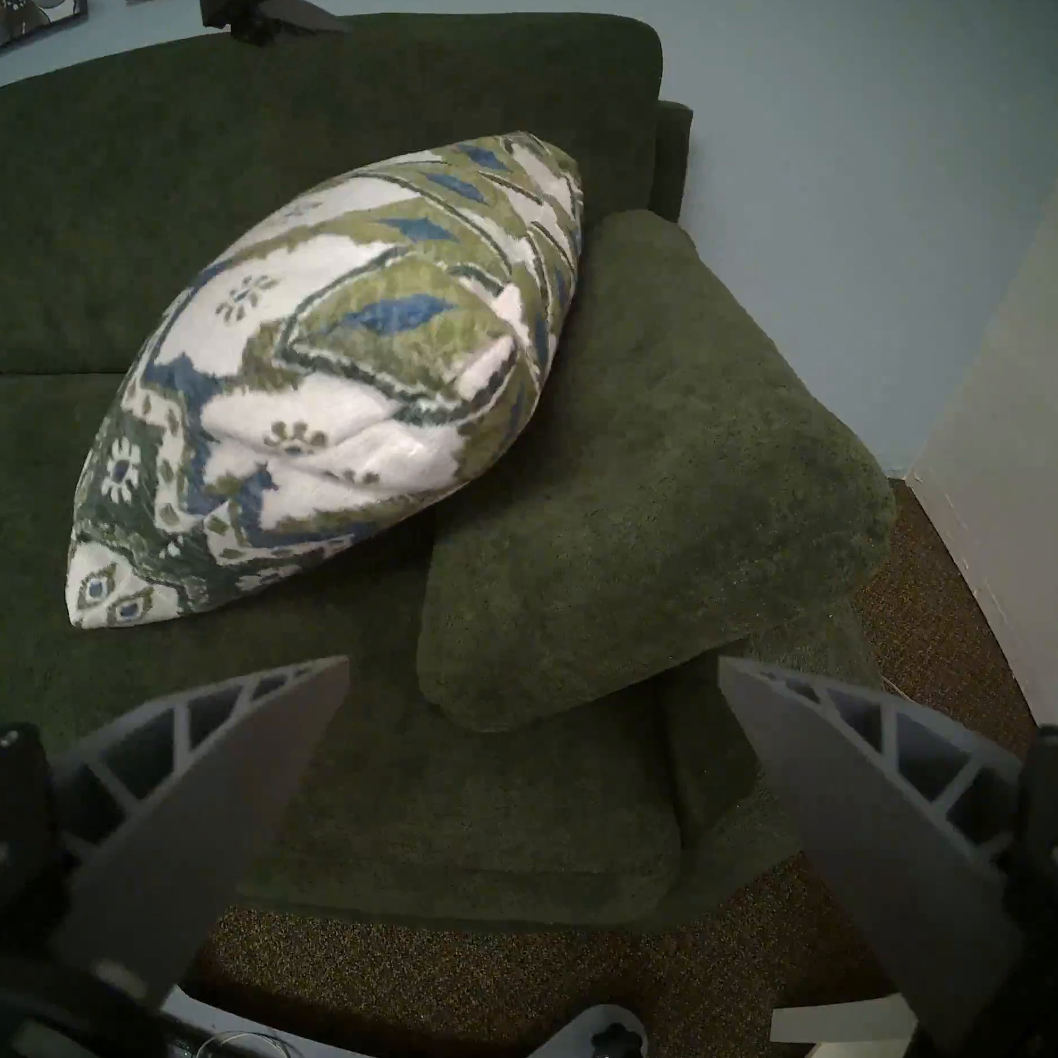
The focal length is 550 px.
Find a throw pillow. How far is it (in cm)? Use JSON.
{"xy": [354, 362], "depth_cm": 23.9}
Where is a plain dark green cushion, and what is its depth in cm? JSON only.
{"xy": [678, 503], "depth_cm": 26.4}
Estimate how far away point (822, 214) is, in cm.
99.2
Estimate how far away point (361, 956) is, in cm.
68.5
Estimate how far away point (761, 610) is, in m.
0.273
